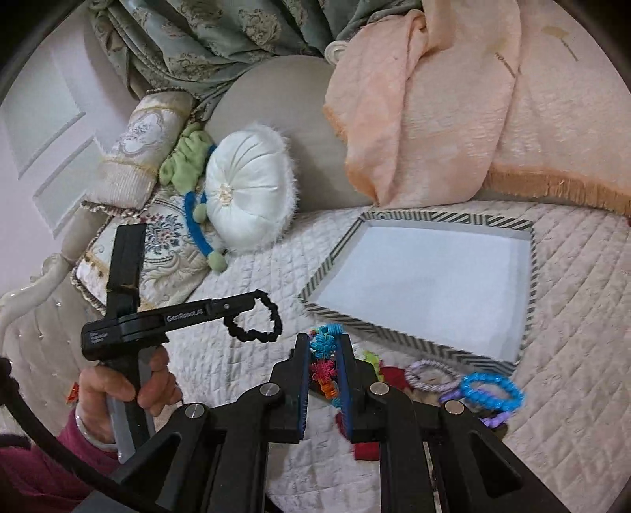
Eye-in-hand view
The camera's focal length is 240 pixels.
Estimate the distance between the camera and the spot at (490, 293). Answer in centimetres. A rough figure will do. Just the number.
26
Estimate the distance between the camera and the spot at (343, 114). Answer in centimetres. A rough figure will do. Just the number.
45
Estimate the distance between the camera and the spot at (231, 328). Answer in centimetres. A rough figure will do. Just the number.
26
